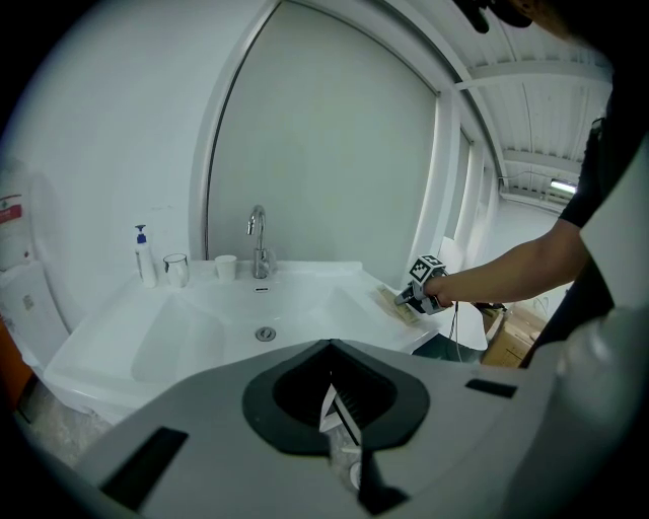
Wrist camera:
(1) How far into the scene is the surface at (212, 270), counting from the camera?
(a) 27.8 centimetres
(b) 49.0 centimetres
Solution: (b) 49.0 centimetres
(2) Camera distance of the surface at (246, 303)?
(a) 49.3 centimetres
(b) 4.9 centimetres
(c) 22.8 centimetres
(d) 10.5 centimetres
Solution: (a) 49.3 centimetres
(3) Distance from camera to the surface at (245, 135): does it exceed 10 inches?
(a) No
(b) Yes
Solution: (b) Yes
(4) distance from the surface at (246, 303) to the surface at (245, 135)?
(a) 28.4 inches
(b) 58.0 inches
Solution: (a) 28.4 inches
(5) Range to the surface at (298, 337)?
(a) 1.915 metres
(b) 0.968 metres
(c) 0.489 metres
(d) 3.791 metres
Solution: (c) 0.489 metres
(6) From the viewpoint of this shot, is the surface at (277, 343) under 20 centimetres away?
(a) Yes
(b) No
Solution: (b) No
